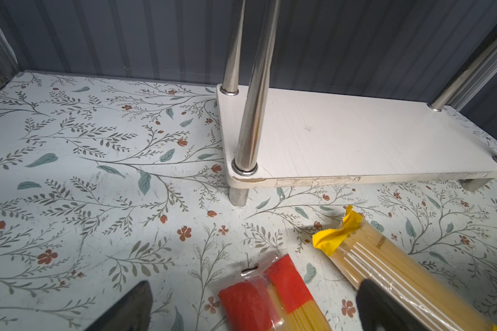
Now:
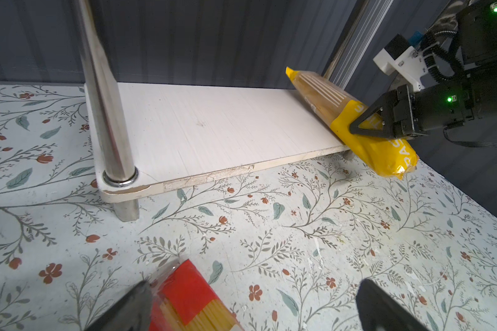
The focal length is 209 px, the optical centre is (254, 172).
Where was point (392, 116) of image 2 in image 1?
moved
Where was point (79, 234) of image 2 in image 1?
[203, 207]
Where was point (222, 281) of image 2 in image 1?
[315, 285]
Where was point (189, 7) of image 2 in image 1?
[305, 16]
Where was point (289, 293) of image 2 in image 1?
hidden
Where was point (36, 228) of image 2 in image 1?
[176, 196]
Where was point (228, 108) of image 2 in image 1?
[333, 115]
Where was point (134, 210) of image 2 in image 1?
[244, 198]
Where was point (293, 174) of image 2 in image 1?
[395, 194]
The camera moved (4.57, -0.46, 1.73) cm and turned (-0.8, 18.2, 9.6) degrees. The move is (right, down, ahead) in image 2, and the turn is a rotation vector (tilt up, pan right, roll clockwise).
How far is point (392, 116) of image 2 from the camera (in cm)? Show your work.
Match in image 1: it moved, so can't triangulate
Estimated depth ~ 31.6 cm
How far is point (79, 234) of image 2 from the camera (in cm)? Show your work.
Match in image 1: (203, 207)
Lens distortion: small
Corrected for the turn = (203, 207) rotated by (0.8, -18.2, -9.6) degrees = (132, 224)
Disparity in x = 132 - 79 = 53 px
Pixels from centre = 132 - 254 = -122 px
Depth = (focal length * move right - pixels from centre * move ahead) / disparity = (209 * 4.57 - (-122) * 1.73) / 53 = (955.13 - (-211.06)) / 53 = 1166.19 / 53 = 22.0 cm
